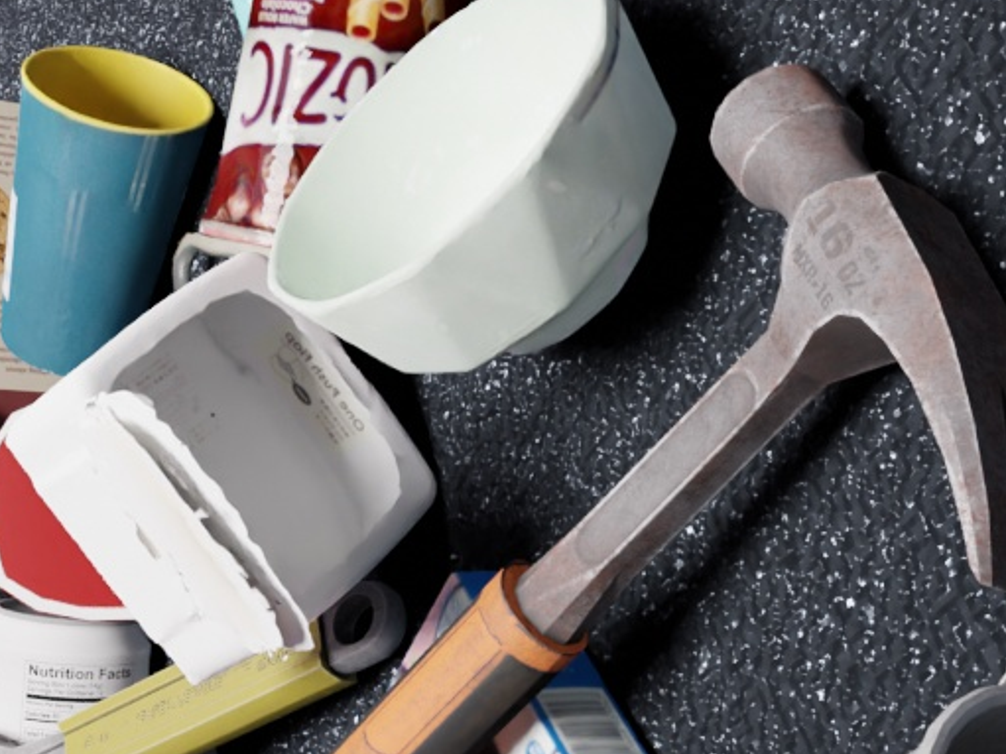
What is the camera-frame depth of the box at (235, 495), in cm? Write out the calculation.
Edge pixels: (16, 599), (342, 345)
True span across the line of sight ≈ 12.0 cm
Apparent span = sqrt((342 - 16)^2 + (599 - 345)^2) = 413 px
Focal length ≈ 1810 px
Depth = focal length * true span / apparent span = 1810 * 12.0 / 413 = 52.6 cm
